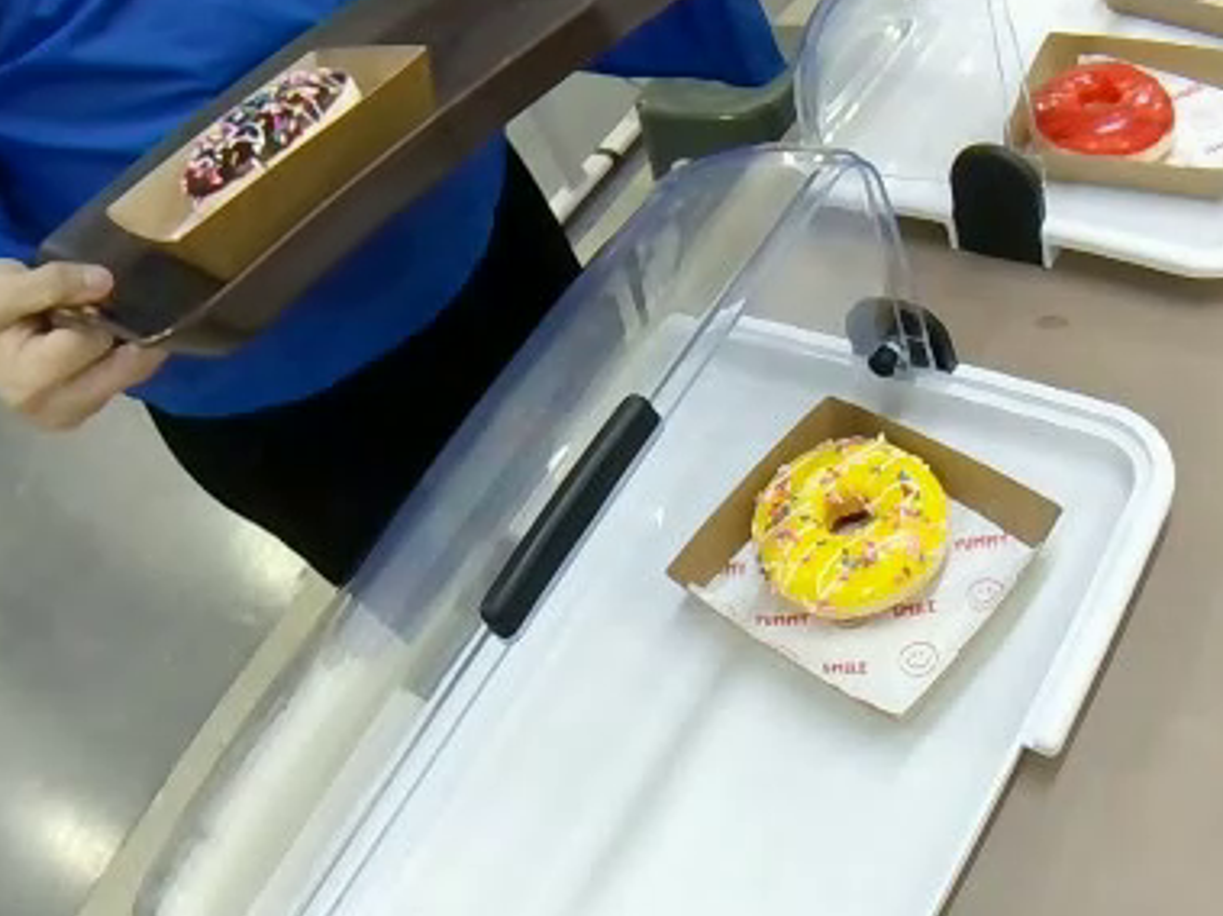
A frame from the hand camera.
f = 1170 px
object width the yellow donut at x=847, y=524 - 9.0 cm.
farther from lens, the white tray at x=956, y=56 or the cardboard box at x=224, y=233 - The white tray.
